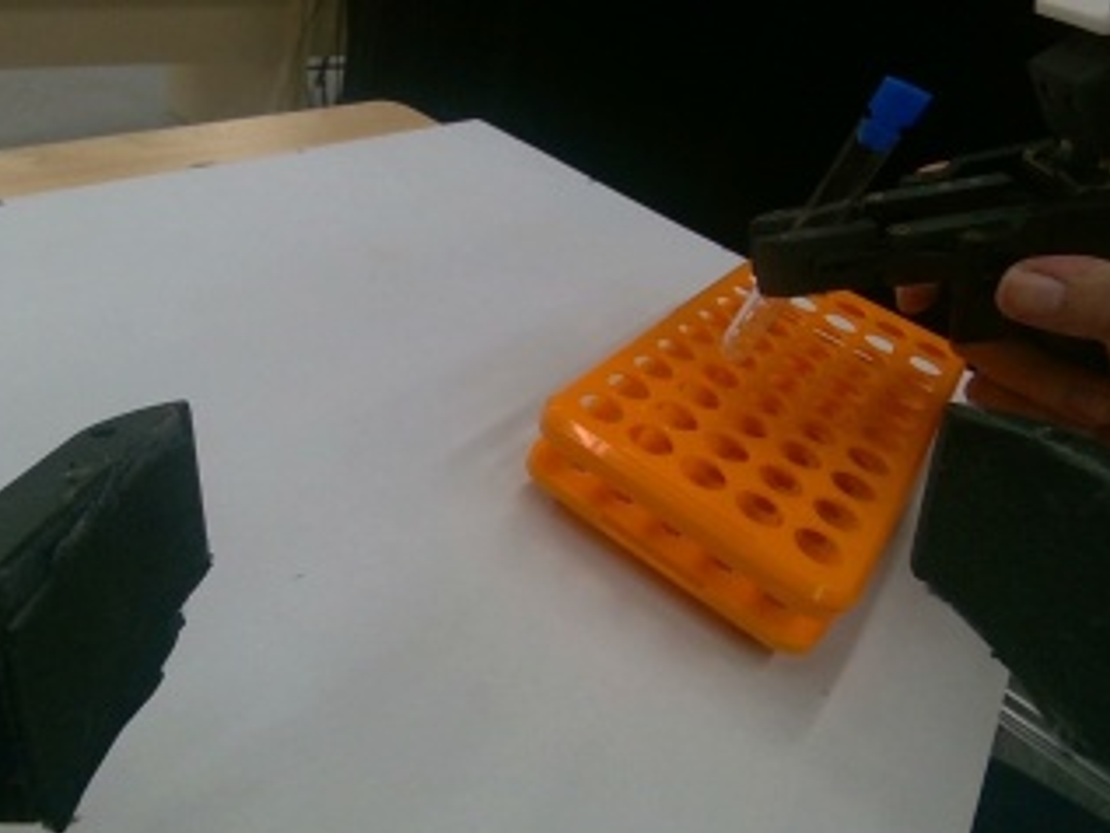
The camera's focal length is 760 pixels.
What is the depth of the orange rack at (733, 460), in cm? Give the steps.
Physical size: about 12.5 cm
Opposite edges: (599, 364), (896, 512)
Size in the image = sqrt((896 - 599)^2 + (512 - 364)^2) = 332 px
Distance = focal length * physical size / size in the image = 760 * 12.5 / 332 = 28.6 cm
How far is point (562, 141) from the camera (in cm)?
135.4
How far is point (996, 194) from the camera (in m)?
0.273
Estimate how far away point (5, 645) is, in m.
0.060
